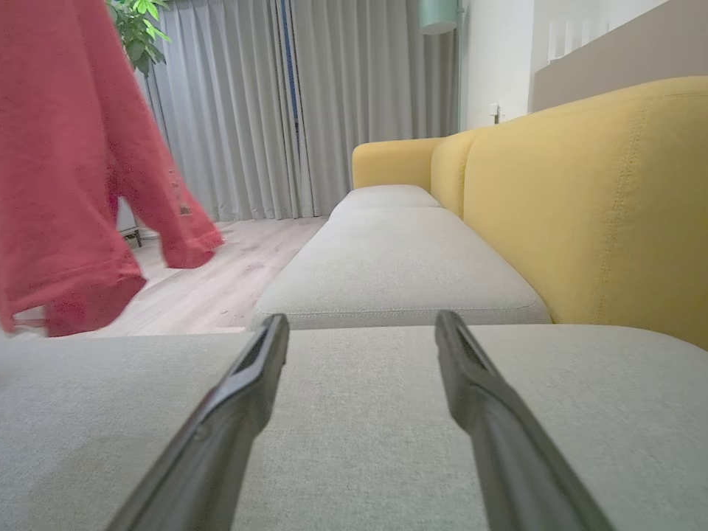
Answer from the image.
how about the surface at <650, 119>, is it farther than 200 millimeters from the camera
yes
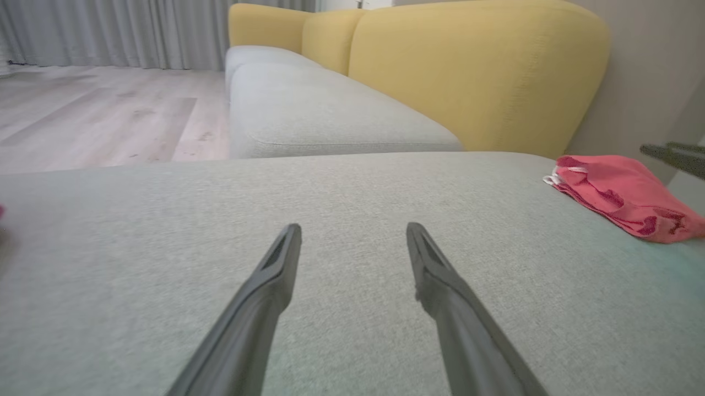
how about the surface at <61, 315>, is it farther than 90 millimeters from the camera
yes
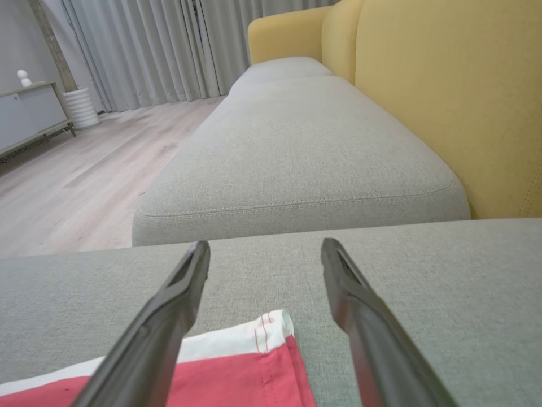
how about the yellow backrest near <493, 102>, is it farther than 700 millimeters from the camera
no
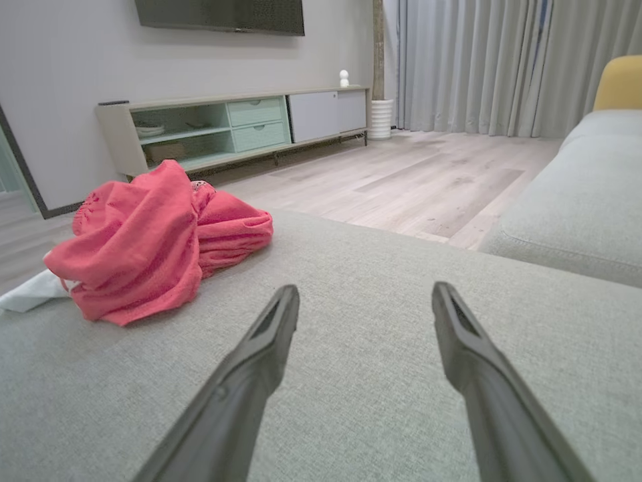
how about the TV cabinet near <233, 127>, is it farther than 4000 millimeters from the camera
no
